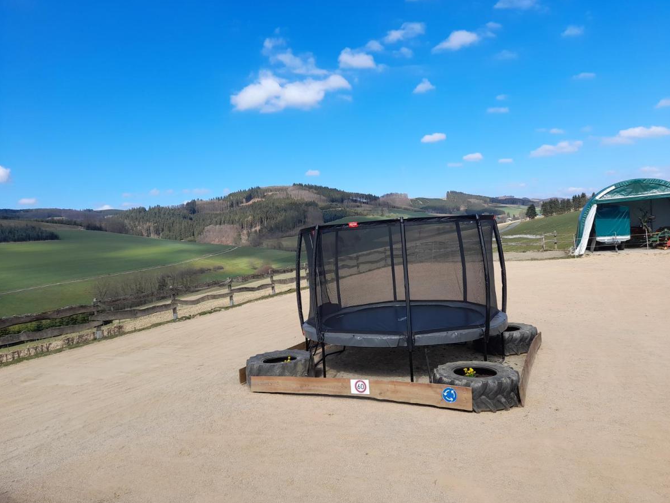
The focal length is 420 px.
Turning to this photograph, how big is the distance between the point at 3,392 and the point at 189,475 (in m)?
5.53

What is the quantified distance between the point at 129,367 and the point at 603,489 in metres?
8.06

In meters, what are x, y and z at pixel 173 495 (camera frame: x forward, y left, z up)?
(3.71, 1.41, -2.13)

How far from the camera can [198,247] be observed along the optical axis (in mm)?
50907

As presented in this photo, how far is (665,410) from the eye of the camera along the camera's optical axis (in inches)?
184

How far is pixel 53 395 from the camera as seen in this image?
6.98 m

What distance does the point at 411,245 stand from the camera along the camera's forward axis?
685cm

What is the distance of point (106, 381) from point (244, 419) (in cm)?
378

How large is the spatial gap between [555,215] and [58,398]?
247ft

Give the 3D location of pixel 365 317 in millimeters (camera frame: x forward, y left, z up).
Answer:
(7348, -528, -1142)

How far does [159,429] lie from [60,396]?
292 cm

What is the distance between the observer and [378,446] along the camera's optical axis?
4290 mm

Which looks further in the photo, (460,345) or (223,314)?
(223,314)

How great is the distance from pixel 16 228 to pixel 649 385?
209 feet

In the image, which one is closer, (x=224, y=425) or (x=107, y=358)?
(x=224, y=425)

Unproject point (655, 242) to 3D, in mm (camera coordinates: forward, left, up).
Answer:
(21577, -16378, 470)

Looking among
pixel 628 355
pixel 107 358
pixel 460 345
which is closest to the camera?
pixel 628 355

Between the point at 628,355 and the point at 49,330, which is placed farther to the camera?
the point at 49,330

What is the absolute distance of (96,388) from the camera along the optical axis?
714cm

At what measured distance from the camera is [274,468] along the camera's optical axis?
4.02 metres

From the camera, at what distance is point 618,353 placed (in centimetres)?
686

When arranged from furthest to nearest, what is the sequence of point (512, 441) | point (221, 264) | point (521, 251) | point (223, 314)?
point (221, 264) > point (521, 251) > point (223, 314) > point (512, 441)

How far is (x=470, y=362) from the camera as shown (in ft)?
18.7
